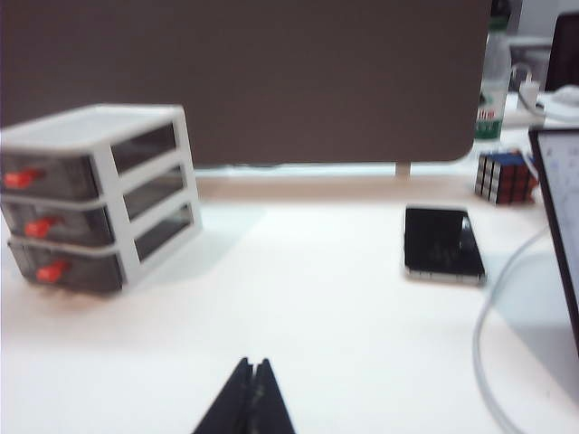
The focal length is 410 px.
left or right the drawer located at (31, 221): left
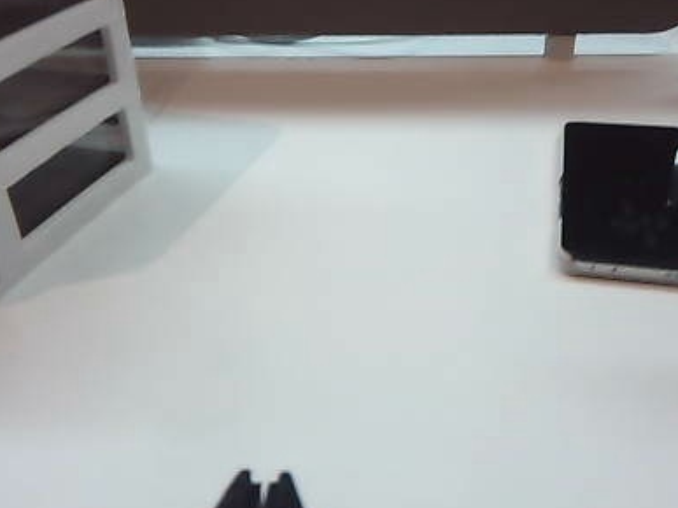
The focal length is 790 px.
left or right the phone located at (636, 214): right
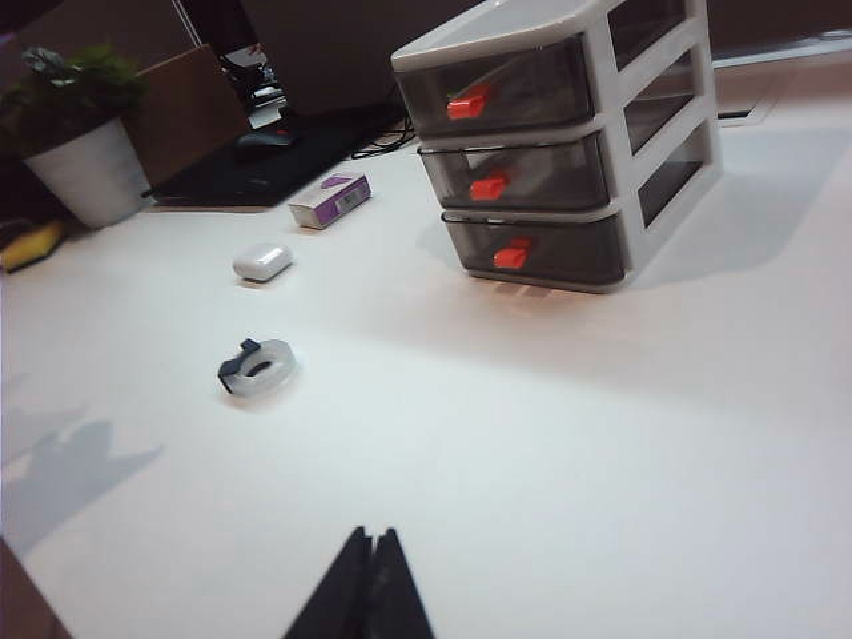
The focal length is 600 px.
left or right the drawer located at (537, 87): right
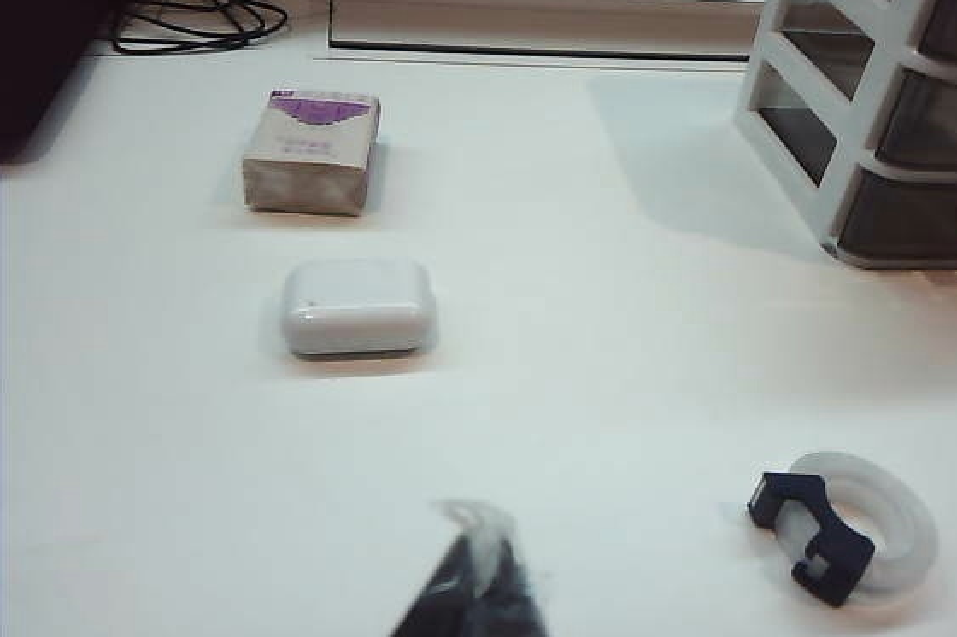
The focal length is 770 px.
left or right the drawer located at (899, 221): right
